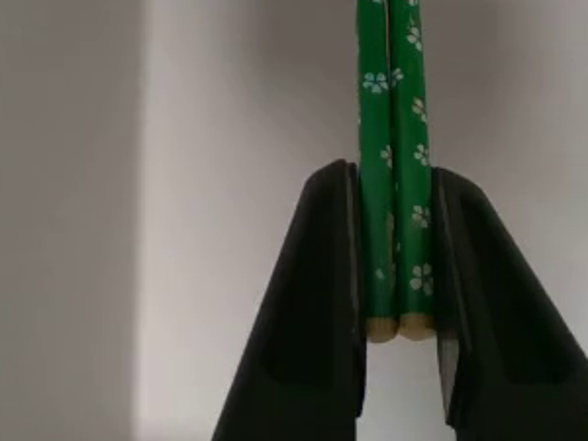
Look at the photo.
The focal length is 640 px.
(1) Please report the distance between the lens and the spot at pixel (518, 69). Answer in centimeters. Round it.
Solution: 21 centimeters
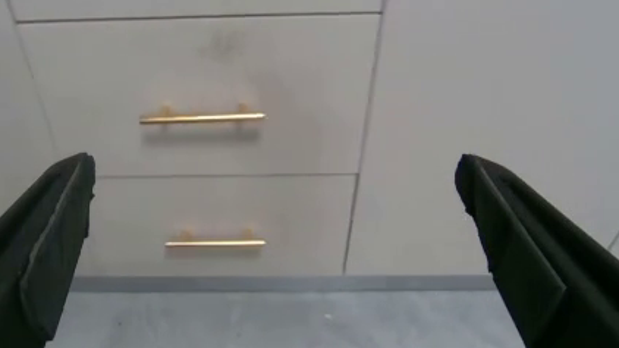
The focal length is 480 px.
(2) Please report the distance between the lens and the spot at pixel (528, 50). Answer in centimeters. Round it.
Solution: 61 centimeters
